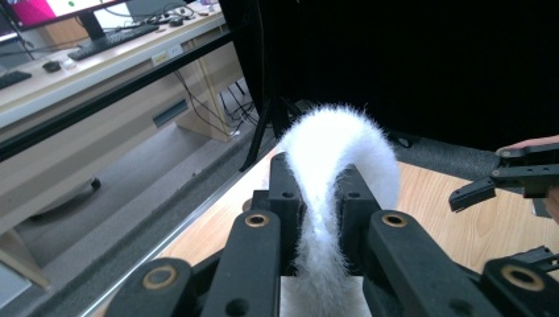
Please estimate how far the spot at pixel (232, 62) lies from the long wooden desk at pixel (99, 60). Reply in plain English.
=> The actual distance between the spot at pixel (232, 62) and the long wooden desk at pixel (99, 60) is close to 0.76 metres.
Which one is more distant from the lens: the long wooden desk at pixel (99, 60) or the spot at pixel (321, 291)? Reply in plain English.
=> Looking at the long wooden desk at pixel (99, 60) and the spot at pixel (321, 291), the one further back is the long wooden desk at pixel (99, 60).
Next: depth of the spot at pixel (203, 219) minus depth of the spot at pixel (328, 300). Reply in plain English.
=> The distance from the camera to the spot at pixel (203, 219) exceeds that to the spot at pixel (328, 300) by 0.50 metres.
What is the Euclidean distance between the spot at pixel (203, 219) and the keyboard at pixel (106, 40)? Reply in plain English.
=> Measured point to point, the spot at pixel (203, 219) and the keyboard at pixel (106, 40) are 1.34 metres apart.
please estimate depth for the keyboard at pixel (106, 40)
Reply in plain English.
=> In this image, the depth of the keyboard at pixel (106, 40) is roughly 1.45 metres.
